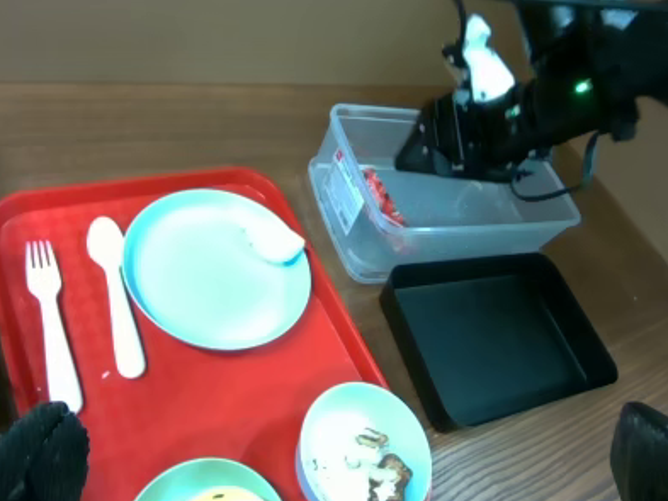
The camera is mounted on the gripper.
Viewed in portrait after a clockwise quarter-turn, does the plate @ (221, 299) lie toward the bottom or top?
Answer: Top
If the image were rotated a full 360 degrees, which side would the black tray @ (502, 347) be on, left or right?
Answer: Right
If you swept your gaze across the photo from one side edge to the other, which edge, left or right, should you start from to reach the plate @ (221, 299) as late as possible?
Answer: Right
